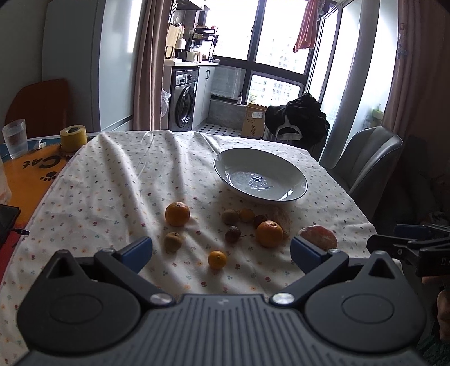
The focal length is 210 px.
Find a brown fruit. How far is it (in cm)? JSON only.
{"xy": [172, 240], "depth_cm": 26.0}
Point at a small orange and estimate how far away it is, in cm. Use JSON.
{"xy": [177, 212], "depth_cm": 29.6}
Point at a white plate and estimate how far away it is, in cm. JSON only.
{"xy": [261, 176], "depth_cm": 46.1}
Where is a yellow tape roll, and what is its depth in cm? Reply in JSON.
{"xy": [74, 137], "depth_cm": 42.1}
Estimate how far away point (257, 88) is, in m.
2.59
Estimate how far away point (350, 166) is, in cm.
114.6
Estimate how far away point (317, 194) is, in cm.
44.7
